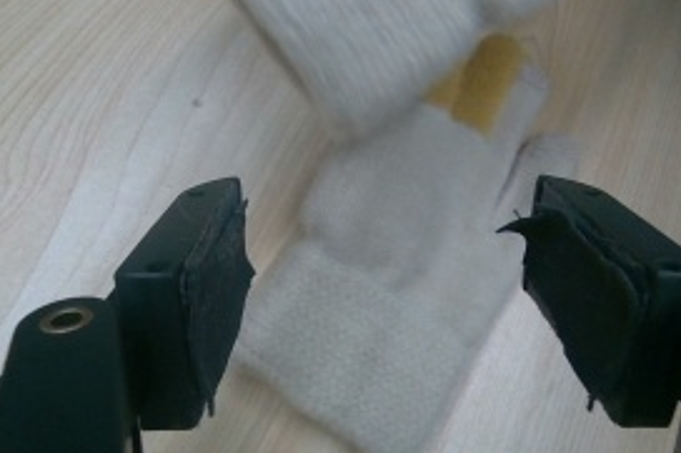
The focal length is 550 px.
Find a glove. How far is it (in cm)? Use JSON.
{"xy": [379, 299], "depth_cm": 19.3}
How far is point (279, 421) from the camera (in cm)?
18.8
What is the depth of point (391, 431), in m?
0.180
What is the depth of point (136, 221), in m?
0.207
